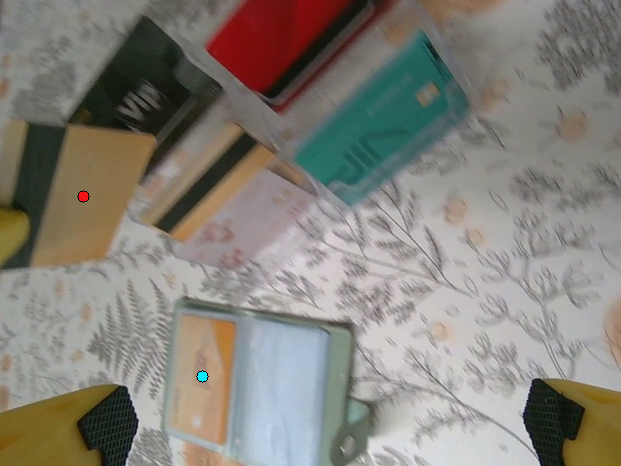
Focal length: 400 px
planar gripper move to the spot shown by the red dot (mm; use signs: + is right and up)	(-107, 18)
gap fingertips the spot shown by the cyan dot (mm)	227
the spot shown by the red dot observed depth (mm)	175
